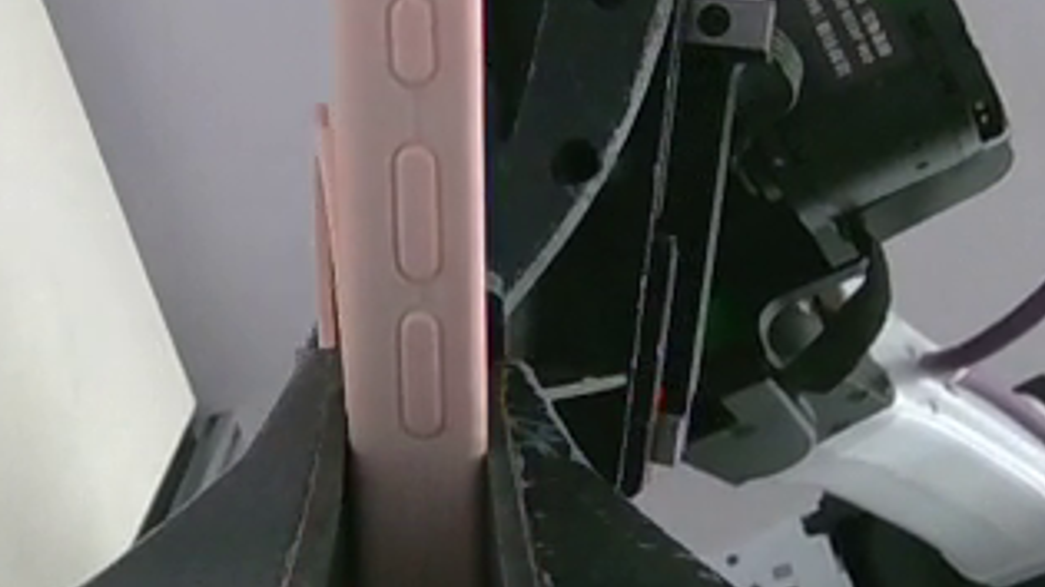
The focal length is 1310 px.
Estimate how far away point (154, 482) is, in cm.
73.1
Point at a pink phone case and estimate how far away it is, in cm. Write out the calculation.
Pixel: (403, 140)
Endpoints: (333, 295), (482, 295)
Size in pixels = 482 − 333 = 149 px
True size ≈ 1.2 cm
Distance = focal length × true size ÷ size in pixels = 1310 × 1.2 ÷ 149 = 10.6 cm
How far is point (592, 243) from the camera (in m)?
0.239
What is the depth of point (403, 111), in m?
0.102
